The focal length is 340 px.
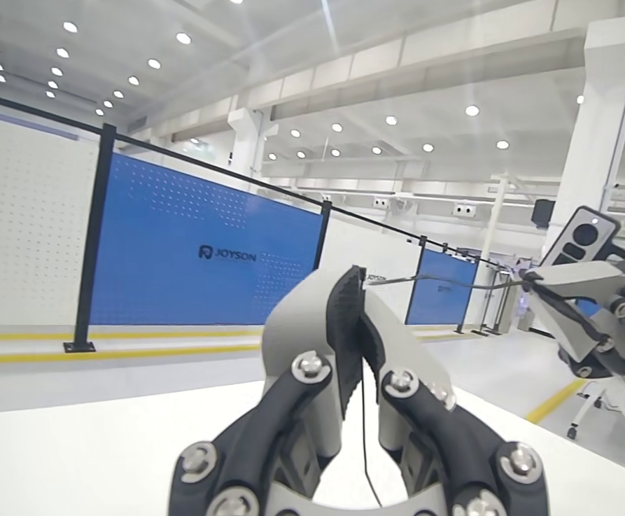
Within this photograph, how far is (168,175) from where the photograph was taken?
6.857 feet

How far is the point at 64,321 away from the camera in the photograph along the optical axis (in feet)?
6.168

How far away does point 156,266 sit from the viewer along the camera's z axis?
2.099 meters

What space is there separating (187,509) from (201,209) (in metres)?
2.296

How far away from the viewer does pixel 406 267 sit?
3.719 meters

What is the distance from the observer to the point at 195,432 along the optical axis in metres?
0.391

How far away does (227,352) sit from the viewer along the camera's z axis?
225.0cm

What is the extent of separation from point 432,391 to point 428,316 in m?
4.238

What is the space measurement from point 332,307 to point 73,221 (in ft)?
7.042

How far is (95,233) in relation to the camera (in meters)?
1.889

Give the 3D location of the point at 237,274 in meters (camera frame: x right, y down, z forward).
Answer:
(-0.523, 0.122, 2.447)

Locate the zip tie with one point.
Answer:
(364,435)

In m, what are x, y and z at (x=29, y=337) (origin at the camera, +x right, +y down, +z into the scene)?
(-1.538, 0.430, 1.906)

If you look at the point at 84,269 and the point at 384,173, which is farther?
the point at 384,173

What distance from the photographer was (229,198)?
235.2 centimetres

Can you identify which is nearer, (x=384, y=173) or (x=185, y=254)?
(x=185, y=254)

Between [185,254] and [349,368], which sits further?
[185,254]

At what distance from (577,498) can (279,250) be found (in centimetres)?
240.2
